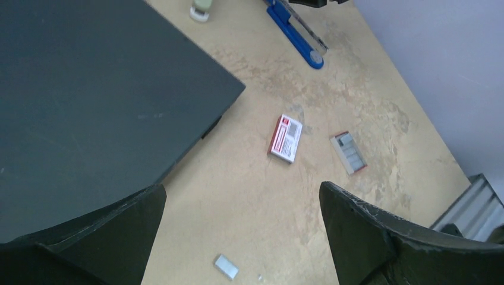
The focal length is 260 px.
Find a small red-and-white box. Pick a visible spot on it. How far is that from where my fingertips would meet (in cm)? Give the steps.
Where the fingertips would meet: pixel (242, 188), depth ≈ 14.8 cm
Small red-and-white box: pixel (284, 143), depth ≈ 36.8 cm
Ahead = object depth - fingertip depth = 36.8 - 14.8 = 22.0 cm
Right of the fingertips ≈ 4.9 cm
Down from the fingertips ≈ -2.6 cm
Total distance = sqrt(ahead^2 + right^2 + down^2) = sqrt(22.0^2 + 4.9^2 + (-2.6)^2) = 22.7 cm
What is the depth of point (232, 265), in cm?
28.9
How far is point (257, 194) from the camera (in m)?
0.338
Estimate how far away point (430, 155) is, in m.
0.528
